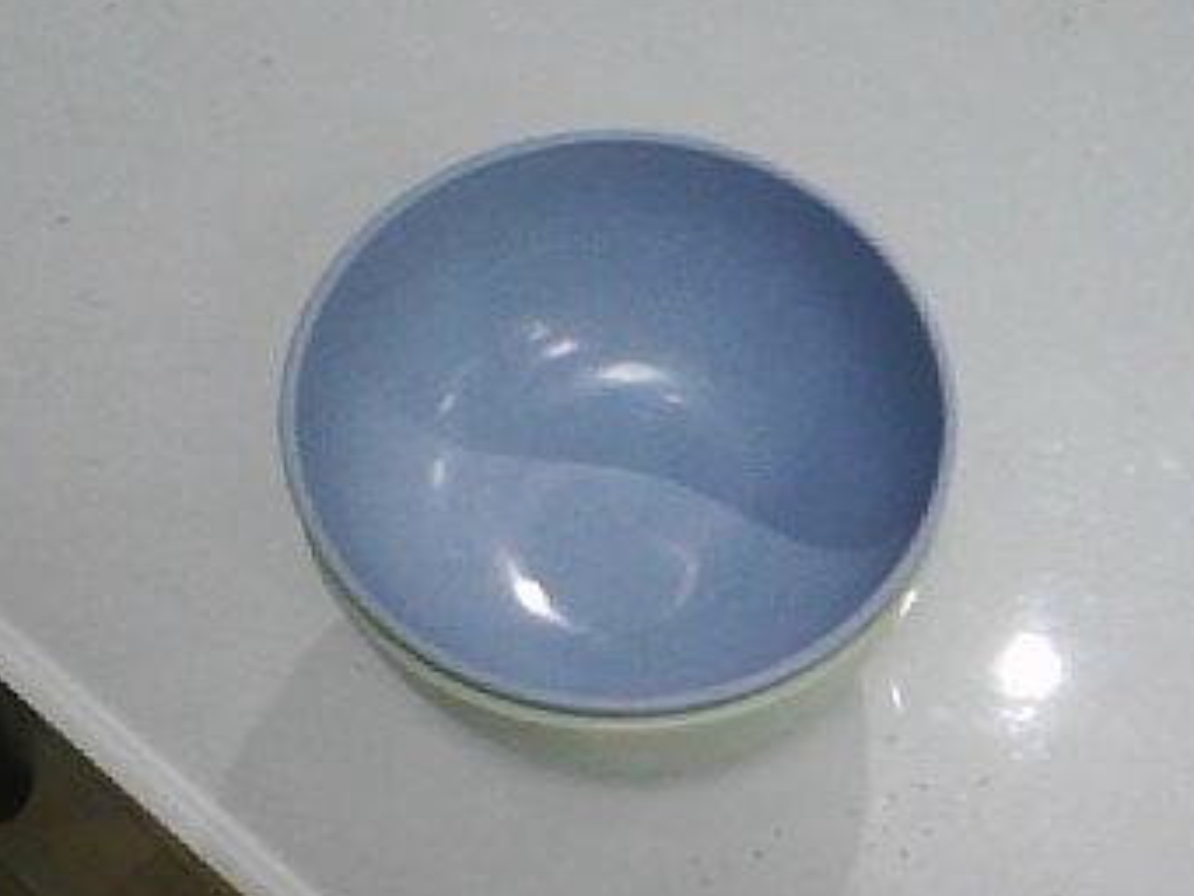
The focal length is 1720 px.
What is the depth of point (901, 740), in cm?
39.5
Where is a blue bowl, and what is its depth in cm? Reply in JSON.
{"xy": [618, 407], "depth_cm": 40.6}
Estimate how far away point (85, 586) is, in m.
0.401
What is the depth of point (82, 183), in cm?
46.8
